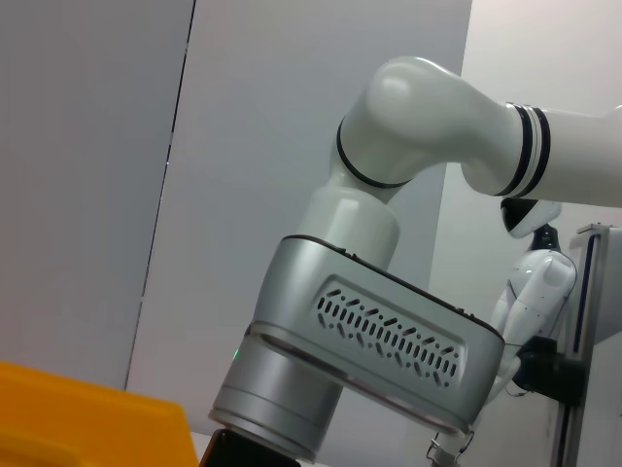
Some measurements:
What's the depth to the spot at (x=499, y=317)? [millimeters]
~2058 millimeters.
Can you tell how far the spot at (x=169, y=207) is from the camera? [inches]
~34.0 inches.
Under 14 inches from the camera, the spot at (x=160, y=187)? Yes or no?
No.
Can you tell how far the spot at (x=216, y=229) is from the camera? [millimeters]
~853 millimeters.
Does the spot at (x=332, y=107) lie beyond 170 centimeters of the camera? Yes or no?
No.
